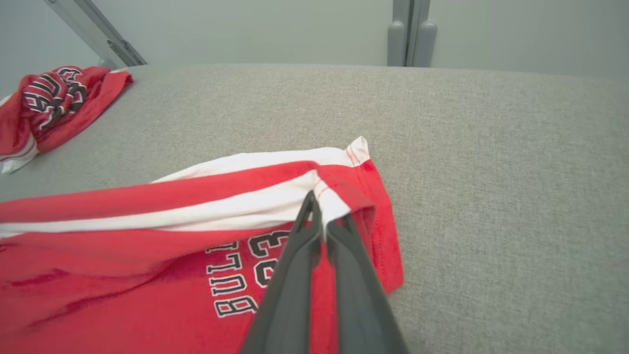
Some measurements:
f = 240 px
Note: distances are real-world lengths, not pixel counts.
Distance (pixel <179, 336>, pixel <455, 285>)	19 centimetres
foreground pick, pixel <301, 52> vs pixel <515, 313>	pixel <515, 313>
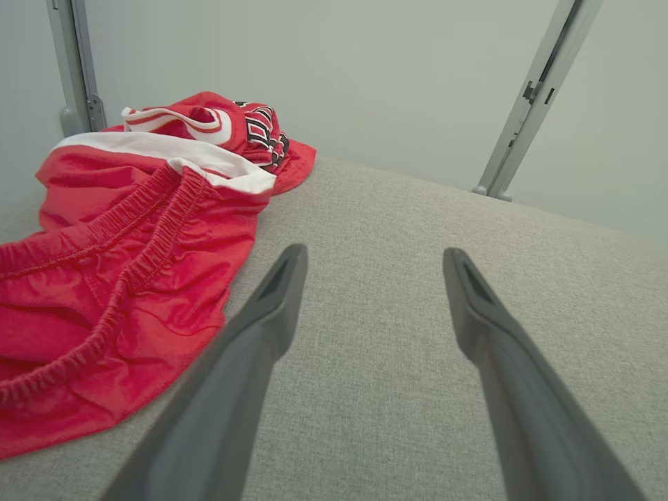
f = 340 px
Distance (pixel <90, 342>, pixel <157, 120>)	18 centimetres
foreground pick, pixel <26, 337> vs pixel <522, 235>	pixel <26, 337>
